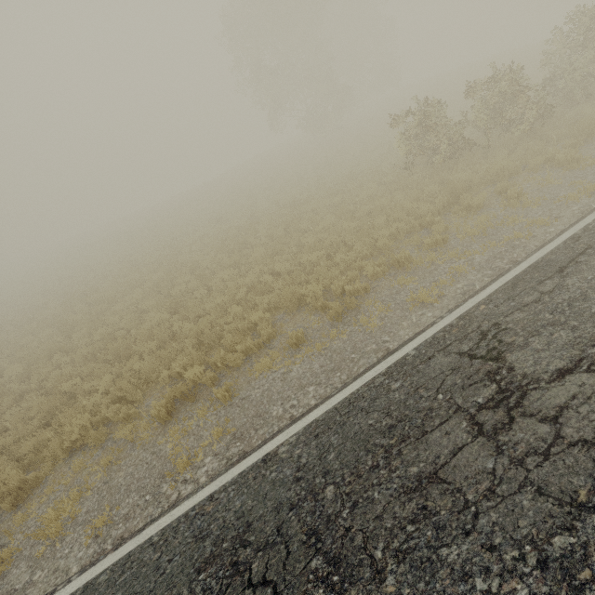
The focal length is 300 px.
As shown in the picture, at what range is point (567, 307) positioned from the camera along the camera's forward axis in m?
4.79

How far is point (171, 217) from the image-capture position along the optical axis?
28.1 metres

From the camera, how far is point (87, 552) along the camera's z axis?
4.72 meters

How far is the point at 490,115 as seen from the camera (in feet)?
40.1

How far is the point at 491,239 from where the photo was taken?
7395mm

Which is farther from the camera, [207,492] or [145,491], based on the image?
[145,491]

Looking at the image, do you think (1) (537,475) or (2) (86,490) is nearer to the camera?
(1) (537,475)

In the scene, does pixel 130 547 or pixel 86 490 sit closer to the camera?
pixel 130 547

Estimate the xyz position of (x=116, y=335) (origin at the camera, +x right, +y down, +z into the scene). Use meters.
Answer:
(-6.53, 1.36, 10.74)

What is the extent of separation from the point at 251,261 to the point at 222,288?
1.90m

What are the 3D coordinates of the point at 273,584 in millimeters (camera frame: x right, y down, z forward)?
(-267, 3225, 3346)

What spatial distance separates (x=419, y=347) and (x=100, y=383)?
322 inches

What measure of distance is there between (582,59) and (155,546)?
19235 millimetres

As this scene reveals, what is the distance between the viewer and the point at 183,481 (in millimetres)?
5117

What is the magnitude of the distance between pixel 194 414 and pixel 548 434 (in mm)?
5960

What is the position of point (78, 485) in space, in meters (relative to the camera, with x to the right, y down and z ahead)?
(-4.39, 3.78, 5.97)

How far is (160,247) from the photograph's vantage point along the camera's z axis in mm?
20359

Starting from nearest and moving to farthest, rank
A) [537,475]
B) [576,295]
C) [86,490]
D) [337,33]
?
[537,475]
[576,295]
[86,490]
[337,33]

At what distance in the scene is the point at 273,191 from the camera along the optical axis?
20859mm

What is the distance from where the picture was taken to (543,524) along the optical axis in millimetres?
2908

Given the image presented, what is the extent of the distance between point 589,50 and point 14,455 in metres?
23.1

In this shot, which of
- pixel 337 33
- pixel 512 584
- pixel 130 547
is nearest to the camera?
pixel 512 584
